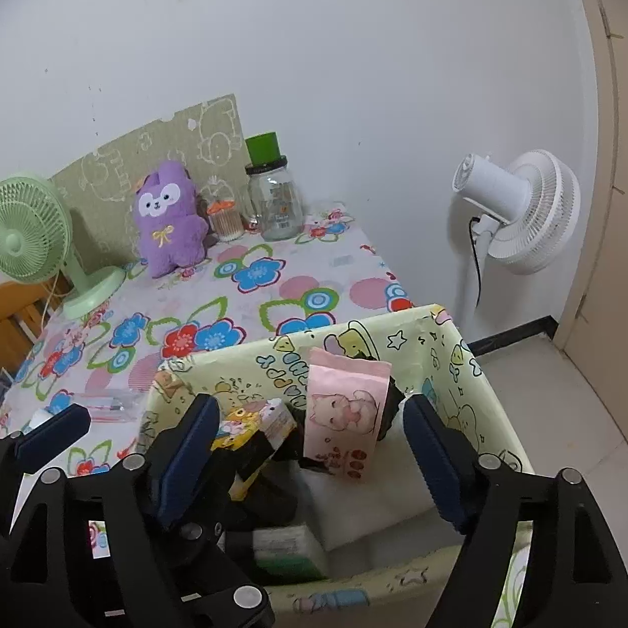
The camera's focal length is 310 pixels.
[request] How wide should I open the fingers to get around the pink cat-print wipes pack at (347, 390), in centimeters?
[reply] 3.9
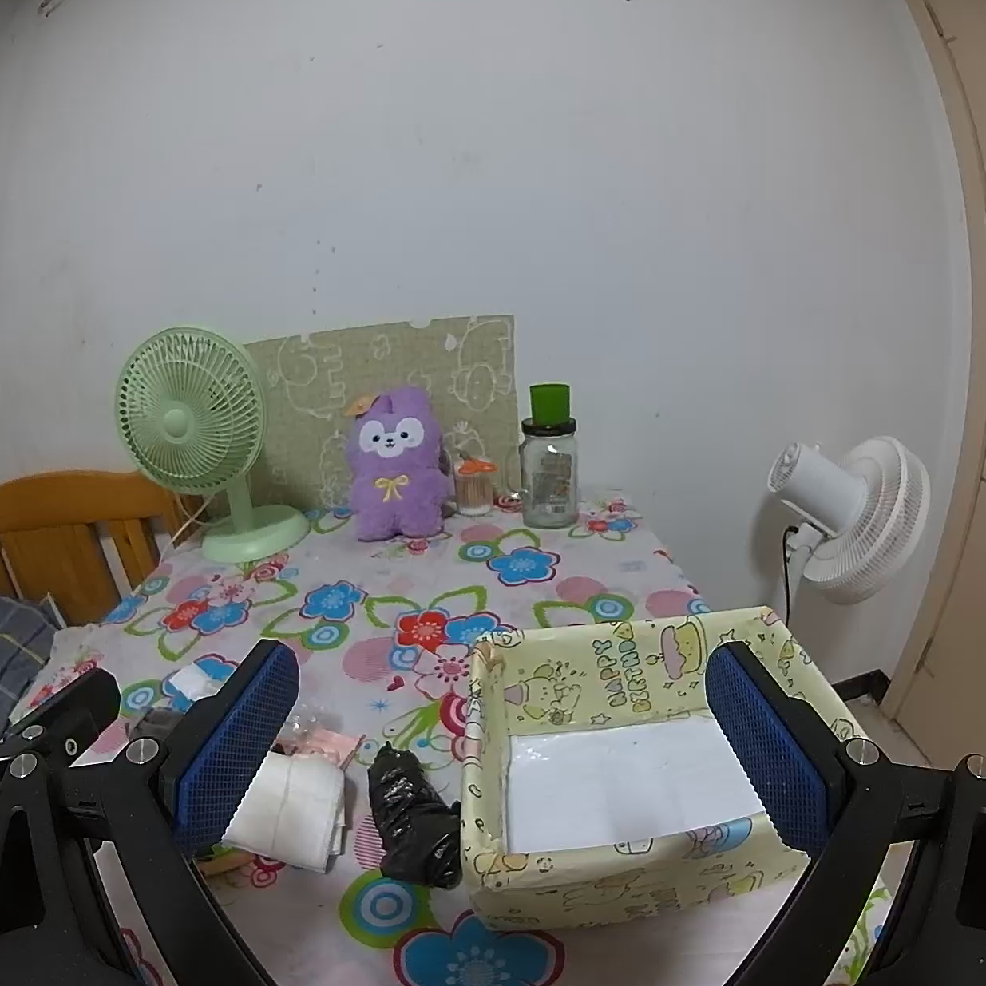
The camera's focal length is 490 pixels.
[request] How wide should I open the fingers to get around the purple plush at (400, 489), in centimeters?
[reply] 12.4
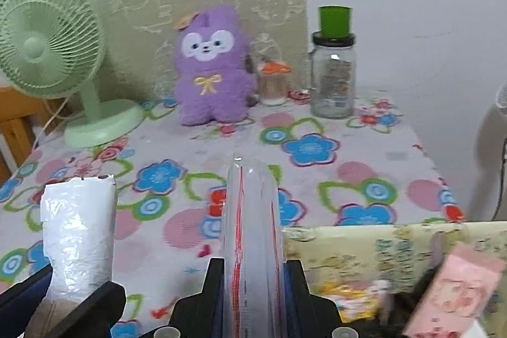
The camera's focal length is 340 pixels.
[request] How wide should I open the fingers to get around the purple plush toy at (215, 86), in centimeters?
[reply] 12.4
